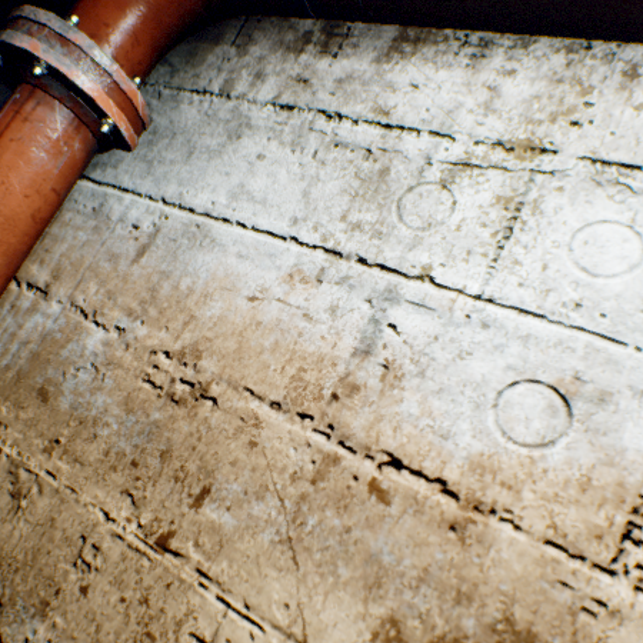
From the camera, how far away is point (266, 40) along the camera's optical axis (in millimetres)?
1293

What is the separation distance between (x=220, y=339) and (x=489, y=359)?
52 centimetres

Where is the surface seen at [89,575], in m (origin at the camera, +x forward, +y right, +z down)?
(0.79, -0.44, 0.48)

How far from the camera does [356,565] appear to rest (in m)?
0.71

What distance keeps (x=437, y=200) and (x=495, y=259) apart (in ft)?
0.57

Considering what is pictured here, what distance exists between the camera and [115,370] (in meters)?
0.98

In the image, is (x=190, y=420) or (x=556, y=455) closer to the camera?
(x=556, y=455)

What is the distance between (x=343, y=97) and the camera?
3.77 feet

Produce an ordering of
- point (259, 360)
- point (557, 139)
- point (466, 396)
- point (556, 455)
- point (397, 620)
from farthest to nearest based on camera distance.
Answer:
point (557, 139) → point (259, 360) → point (466, 396) → point (556, 455) → point (397, 620)

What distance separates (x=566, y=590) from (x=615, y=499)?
15 centimetres

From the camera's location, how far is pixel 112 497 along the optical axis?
851 millimetres

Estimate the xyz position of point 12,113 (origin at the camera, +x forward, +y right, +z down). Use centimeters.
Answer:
(109, -74, -49)

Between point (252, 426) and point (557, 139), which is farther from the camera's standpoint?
point (557, 139)

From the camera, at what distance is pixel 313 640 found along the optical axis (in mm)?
676

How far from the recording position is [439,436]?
772 mm

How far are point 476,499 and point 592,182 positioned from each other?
62 cm

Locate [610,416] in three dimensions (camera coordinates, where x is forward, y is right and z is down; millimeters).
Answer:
(732, 446, 152)

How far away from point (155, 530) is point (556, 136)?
1083 millimetres

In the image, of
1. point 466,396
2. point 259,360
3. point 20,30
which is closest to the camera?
point 466,396

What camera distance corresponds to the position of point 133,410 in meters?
0.92

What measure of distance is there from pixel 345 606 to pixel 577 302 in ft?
2.09

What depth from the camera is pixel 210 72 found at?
51.5 inches

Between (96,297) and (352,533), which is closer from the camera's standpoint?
(352,533)
